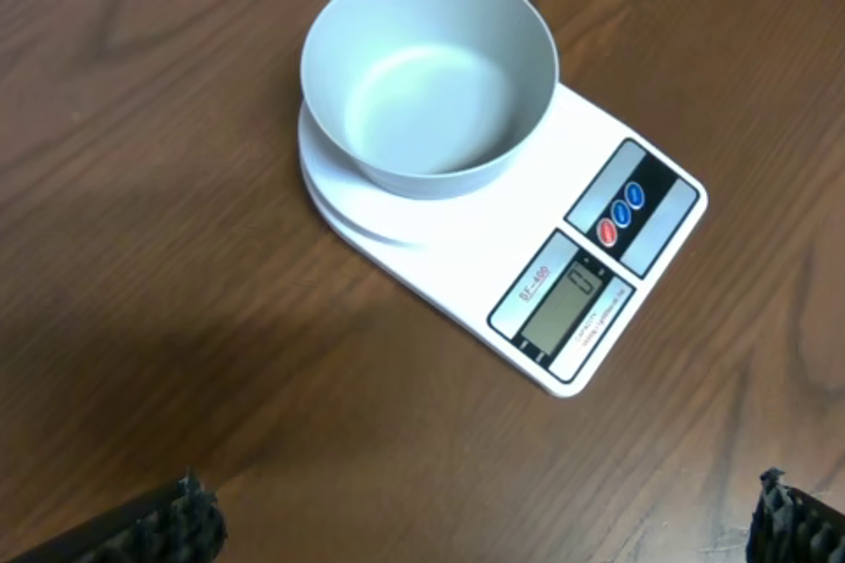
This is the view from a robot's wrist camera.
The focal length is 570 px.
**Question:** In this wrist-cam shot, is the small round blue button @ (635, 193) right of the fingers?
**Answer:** yep

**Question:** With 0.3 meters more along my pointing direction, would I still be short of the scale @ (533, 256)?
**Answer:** nope

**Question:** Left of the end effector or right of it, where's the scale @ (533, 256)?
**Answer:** right

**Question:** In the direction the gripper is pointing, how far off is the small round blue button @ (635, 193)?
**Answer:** 25.2 centimeters

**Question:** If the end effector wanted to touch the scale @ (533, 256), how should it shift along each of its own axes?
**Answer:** right by 2.4 centimeters; down by 3.5 centimeters; forward by 21.9 centimeters

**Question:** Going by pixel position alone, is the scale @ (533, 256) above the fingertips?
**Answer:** yep

